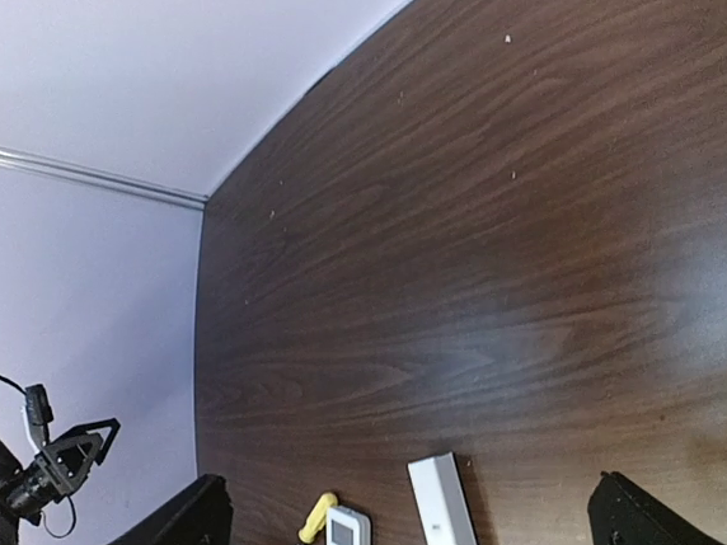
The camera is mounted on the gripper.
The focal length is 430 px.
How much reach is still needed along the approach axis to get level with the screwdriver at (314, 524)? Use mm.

203 mm

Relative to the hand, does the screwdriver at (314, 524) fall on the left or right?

Left

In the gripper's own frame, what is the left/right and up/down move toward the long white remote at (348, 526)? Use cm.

5.5 cm to the left, then 27.8 cm down

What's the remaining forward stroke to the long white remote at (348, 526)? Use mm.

175 mm

